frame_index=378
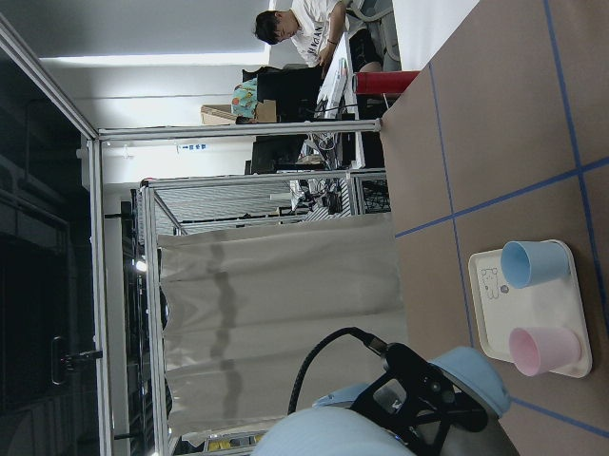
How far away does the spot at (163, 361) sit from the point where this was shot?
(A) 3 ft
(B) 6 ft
(B) 6 ft
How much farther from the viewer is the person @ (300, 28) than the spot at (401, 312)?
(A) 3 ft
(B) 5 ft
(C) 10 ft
(A) 3 ft
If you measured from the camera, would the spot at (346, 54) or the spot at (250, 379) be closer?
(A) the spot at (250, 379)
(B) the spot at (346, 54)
(A) the spot at (250, 379)
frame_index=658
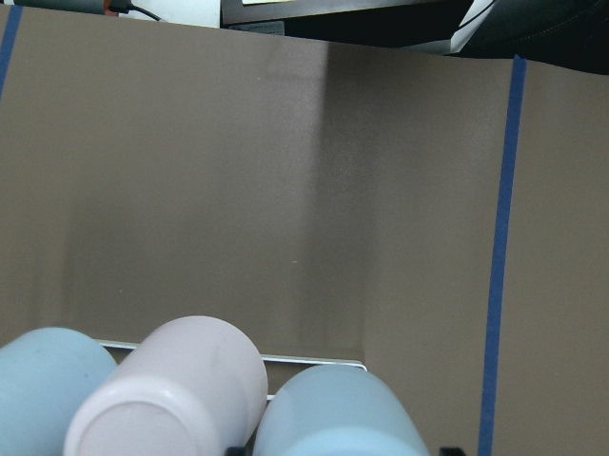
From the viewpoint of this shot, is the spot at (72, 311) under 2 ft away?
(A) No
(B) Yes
(B) Yes
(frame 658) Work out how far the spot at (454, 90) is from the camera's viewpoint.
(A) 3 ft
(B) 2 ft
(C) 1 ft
(C) 1 ft
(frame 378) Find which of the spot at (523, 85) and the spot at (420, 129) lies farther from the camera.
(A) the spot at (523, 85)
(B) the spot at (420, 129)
(B) the spot at (420, 129)
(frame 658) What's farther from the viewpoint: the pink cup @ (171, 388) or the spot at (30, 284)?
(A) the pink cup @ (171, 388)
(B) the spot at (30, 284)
(B) the spot at (30, 284)
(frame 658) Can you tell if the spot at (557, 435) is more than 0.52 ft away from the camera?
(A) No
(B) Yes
(B) Yes
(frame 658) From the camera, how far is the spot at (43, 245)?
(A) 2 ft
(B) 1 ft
(B) 1 ft
